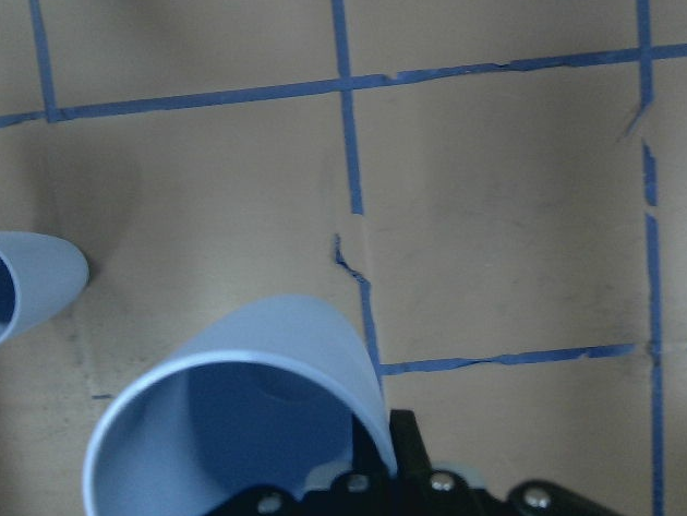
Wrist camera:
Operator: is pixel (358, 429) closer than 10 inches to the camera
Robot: yes
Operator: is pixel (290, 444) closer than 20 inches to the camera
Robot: yes
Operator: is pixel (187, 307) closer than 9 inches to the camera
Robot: no
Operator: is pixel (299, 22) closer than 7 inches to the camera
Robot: no
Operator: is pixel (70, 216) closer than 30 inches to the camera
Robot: yes
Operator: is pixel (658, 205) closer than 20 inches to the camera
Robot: yes
